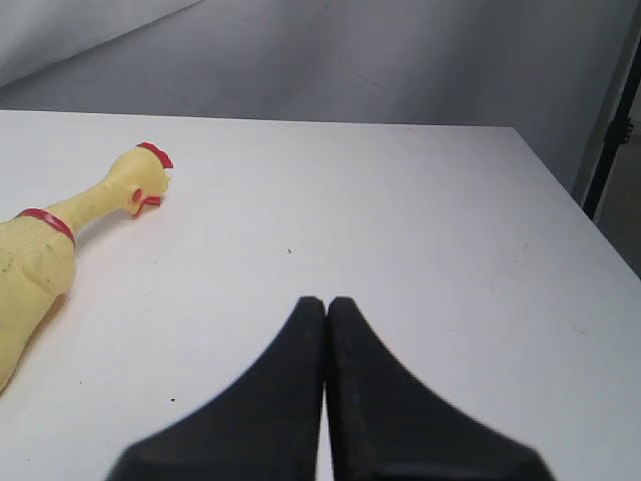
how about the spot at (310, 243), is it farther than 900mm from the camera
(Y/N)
N
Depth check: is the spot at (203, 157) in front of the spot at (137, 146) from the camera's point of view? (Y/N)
N
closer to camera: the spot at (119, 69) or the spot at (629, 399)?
spot at (629, 399)
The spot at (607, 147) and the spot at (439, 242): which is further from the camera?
spot at (607, 147)
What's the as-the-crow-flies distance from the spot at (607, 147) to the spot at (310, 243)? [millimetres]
692
